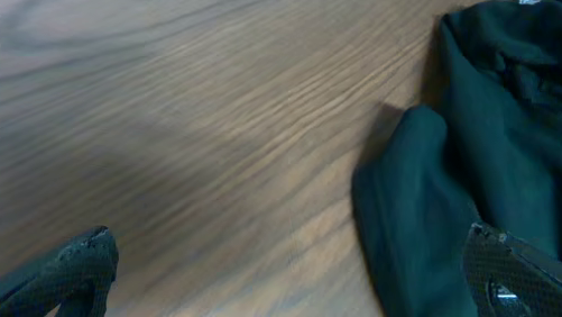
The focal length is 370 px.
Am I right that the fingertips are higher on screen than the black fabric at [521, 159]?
No.

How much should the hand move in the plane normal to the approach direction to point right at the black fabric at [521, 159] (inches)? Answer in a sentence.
It's 6 inches to the right and 3 inches down in the gripper's frame.

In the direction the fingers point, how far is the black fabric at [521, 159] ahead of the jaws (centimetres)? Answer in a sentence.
In the pointing direction, the distance still to close between the jaws and the black fabric at [521, 159] is 15 centimetres.

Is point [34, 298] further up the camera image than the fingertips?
No.

